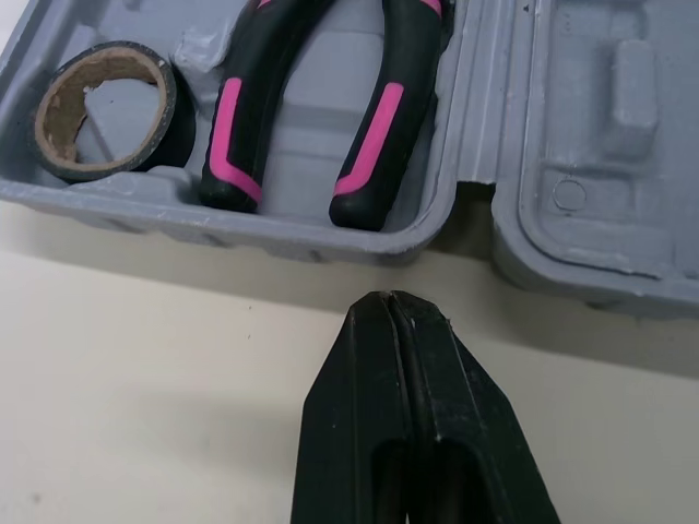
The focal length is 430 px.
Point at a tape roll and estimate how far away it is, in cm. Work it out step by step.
Location: (115, 60)
Edge pixels: (34, 122), (189, 97)
Span in the image = √((189 - 34)² + (122 - 97)²) = 157 px
Actual span ≈ 4.0 cm
Distance from the camera = focal length × actual span / span in the image = 430 × 4.0 / 157 = 11.0 cm
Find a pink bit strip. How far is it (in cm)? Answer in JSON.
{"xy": [355, 180], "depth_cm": 8.7}
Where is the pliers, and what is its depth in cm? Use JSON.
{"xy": [273, 27], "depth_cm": 10.9}
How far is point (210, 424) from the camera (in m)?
0.10
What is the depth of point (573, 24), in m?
0.11
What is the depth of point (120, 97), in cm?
11.3
